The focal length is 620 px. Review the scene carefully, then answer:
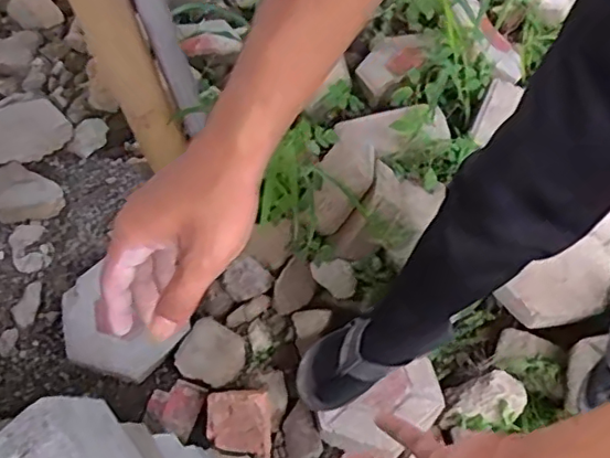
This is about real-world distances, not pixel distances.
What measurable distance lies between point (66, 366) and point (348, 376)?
18.48 inches

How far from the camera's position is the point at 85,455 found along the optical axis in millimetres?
425

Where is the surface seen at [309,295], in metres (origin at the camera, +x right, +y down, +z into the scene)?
(0.007, 0.115, 1.074)

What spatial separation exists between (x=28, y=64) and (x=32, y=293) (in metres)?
0.543

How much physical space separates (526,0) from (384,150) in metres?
0.515

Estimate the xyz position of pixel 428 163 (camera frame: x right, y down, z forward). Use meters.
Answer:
(0.231, -0.122, 1.158)

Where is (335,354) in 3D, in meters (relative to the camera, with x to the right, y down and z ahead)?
(0.048, 0.197, 0.965)

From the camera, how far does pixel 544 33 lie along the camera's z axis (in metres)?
1.329

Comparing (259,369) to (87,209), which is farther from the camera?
(87,209)

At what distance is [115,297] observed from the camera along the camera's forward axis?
1.258 feet

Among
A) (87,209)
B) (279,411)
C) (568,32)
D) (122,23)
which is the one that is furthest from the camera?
(87,209)

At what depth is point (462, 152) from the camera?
3.798 ft

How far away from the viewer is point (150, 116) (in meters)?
1.006

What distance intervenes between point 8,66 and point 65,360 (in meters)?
0.683

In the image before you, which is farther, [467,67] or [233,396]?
[467,67]

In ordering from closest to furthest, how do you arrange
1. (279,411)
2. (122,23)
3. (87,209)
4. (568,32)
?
(568,32), (122,23), (279,411), (87,209)

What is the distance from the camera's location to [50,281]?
3.502 feet

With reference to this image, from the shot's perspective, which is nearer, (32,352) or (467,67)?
(32,352)

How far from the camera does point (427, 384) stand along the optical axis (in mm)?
976

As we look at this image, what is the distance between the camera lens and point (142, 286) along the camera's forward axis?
410mm

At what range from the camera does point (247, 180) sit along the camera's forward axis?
347 mm

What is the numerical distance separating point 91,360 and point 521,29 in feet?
3.576

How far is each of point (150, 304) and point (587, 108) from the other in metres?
0.378
